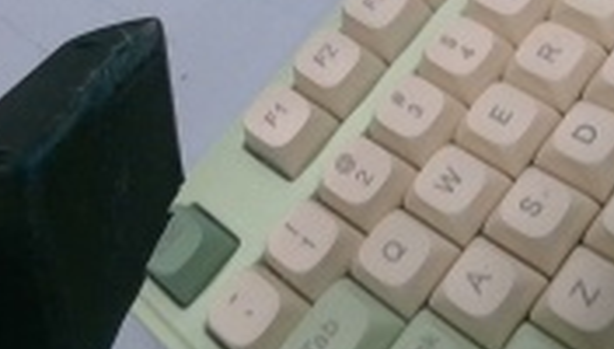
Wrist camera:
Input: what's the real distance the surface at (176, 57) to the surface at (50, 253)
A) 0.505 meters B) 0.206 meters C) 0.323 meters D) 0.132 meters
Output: B) 0.206 meters
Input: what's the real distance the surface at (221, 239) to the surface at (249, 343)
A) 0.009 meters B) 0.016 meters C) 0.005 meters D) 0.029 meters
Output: D) 0.029 meters
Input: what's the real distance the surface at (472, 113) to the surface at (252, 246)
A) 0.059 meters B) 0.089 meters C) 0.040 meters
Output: A) 0.059 meters
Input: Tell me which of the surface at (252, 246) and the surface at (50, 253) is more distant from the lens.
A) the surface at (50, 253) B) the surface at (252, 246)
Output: B) the surface at (252, 246)
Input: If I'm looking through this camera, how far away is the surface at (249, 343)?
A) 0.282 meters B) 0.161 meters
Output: B) 0.161 meters
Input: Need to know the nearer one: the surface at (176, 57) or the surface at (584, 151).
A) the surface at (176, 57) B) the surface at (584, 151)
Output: B) the surface at (584, 151)
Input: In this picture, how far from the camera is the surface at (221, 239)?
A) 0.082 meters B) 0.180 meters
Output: B) 0.180 meters
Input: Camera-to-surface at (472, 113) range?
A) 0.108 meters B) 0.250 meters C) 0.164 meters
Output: C) 0.164 meters
